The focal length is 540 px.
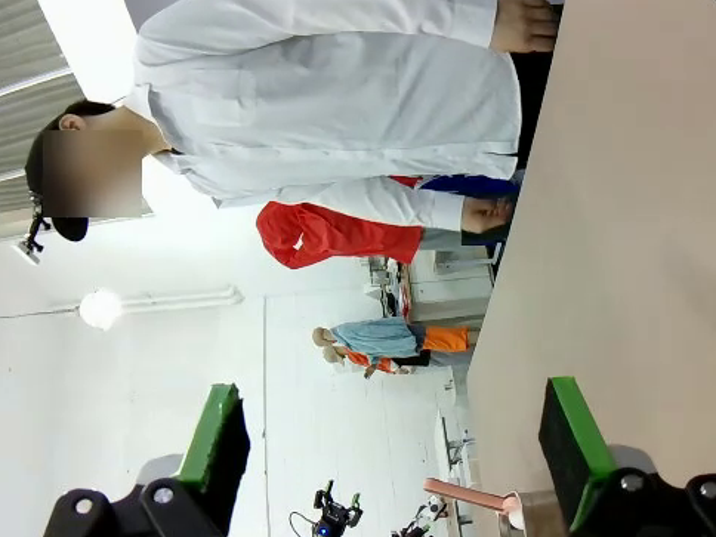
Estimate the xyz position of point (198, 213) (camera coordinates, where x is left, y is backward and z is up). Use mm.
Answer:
(1473, -4784, 496)

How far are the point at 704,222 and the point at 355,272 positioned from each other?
6041 mm

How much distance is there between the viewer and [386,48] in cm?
75.6

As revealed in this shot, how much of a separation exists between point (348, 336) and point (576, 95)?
4424 mm

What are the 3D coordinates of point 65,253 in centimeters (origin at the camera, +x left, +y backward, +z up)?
(305.6, -502.1, 13.4)

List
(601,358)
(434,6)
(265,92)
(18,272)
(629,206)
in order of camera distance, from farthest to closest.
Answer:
(18,272) → (265,92) → (434,6) → (601,358) → (629,206)

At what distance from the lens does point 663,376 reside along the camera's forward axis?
32.9 cm

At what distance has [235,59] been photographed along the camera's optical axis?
0.755 metres

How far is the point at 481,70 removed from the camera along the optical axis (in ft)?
2.505

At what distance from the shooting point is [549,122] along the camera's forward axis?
0.507 m

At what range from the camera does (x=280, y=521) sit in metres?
5.160

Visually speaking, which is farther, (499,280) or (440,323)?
(440,323)

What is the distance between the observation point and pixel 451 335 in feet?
15.932

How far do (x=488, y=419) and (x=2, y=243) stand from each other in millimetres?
5580

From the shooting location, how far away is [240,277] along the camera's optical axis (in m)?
5.819

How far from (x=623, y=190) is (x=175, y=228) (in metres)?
4.969

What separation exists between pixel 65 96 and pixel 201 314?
9.957ft

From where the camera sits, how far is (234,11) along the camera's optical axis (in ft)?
2.321

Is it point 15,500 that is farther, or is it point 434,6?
point 15,500

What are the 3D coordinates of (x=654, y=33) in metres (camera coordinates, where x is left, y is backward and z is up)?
(-0.187, -0.280, 0.150)

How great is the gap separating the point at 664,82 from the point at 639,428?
0.262 m

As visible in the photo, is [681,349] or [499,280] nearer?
[681,349]

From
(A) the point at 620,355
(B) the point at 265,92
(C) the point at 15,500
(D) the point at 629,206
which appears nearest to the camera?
(D) the point at 629,206
